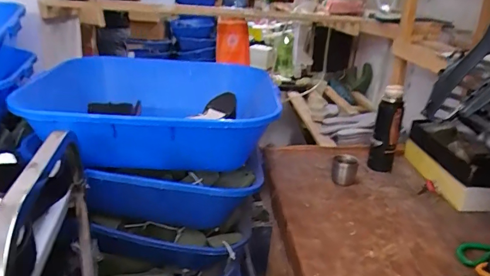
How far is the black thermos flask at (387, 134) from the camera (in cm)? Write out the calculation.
Edge pixels: (396, 84), (378, 172)
Physical size ≈ 23.0 cm
Apparent size = √((396 - 378)² + (172 - 84)²) = 90 px
Focal length ≈ 390 px
Depth = focal length · physical size / apparent size = 390 · 23.0 / 90 = 99.7 cm
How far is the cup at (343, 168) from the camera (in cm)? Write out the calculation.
Edge pixels: (344, 153), (344, 186)
Physical size ≈ 8.3 cm
Apparent size = 186 - 153 = 33 px
Depth = focal length · physical size / apparent size = 390 · 8.3 / 33 = 98.1 cm
